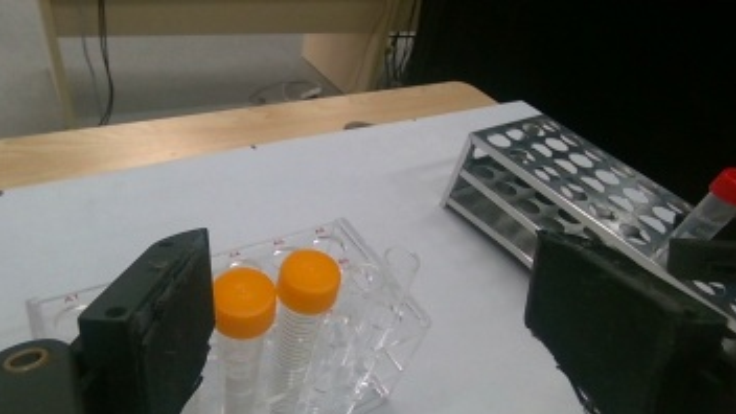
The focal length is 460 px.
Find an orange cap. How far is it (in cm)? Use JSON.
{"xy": [241, 287], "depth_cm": 14.2}
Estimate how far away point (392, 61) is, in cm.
184.4
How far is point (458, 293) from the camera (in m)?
0.330
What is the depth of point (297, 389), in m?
0.187
